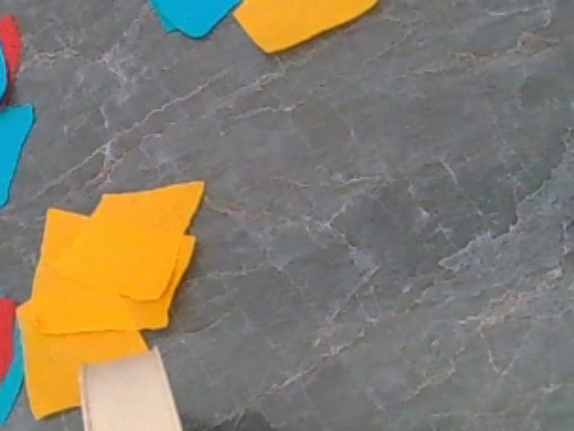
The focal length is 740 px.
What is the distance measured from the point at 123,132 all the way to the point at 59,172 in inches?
1.24

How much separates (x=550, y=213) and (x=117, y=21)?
0.194 meters

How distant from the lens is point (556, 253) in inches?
10.08

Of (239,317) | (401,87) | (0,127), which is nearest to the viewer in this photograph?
(239,317)

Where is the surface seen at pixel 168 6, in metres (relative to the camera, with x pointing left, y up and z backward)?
(0.052, 0.090, -0.318)

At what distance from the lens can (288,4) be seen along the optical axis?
1.010 feet

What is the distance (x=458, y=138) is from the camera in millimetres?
276

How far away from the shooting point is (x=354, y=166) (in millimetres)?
279

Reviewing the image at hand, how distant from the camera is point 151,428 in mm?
164

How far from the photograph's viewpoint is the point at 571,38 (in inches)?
11.17

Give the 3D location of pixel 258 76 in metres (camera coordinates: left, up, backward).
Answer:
(0.012, 0.056, -0.300)

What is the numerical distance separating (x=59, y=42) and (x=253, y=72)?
0.093 meters

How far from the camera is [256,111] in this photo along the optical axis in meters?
0.294

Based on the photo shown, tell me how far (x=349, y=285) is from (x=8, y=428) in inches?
5.40

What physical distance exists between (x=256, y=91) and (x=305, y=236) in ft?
0.214

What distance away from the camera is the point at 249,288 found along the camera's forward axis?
0.880ft

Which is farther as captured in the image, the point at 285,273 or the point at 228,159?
the point at 228,159

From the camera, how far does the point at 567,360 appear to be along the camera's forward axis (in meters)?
0.243

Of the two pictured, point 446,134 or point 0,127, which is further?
point 0,127

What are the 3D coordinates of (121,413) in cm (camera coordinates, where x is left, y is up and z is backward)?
(3.8, -4.6, -16.5)

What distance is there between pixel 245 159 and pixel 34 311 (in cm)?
10.2

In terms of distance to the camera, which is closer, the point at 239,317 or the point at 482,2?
the point at 239,317

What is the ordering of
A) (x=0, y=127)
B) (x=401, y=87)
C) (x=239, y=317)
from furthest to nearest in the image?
1. (x=0, y=127)
2. (x=401, y=87)
3. (x=239, y=317)
